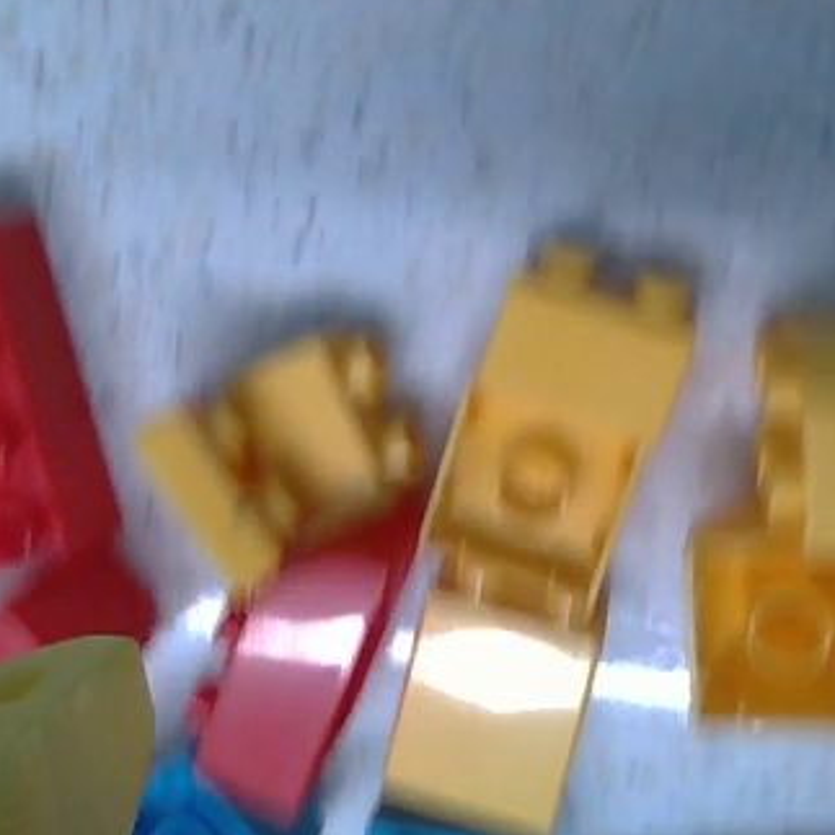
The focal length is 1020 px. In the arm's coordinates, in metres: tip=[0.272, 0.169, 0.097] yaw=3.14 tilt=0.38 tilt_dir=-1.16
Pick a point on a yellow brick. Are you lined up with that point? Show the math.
Yellow brick: at (487, 701)
Going straight down, the gripper lands at: (578, 462)
Offset right in the picture ≈ -0.016 m
Offset up in the picture ≈ -0.042 m
Picture right, in the arm's axes = (cos(yaw), sin(yaw)) = (cos(3.14), sin(3.14)) = (-1.000, 0.002)
Picture up, in the arm's axes = (-sin(yaw), cos(yaw)) = (-0.002, -1.000)
Move = offset right * picture right + offset up * picture up = -0.016 * (-1.000, 0.002) + (-0.042) * (-0.002, -1.000) = (0.016, 0.042) m
New position = tip + move = (0.272, 0.169) + (0.016, 0.042) = (0.288, 0.211) m
Distance to move = sqrt(0.016^2 + 0.042^2) = 0.045 m
Lined up (within 0.02 m)? 0.045 >= 0.02, so no
